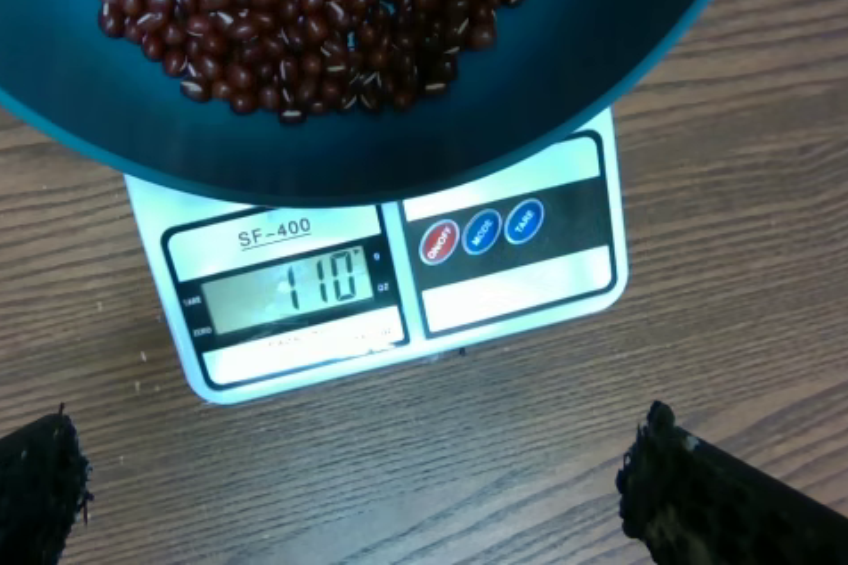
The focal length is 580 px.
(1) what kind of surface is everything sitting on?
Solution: a brown wood-grain surface
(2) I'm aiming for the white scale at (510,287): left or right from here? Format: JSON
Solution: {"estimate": "right"}
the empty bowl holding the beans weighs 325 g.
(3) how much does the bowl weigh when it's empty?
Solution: 325 g
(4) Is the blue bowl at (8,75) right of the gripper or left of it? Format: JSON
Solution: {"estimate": "left"}
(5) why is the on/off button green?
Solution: it's red, not green
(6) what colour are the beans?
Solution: the beans are dark reddish brown.
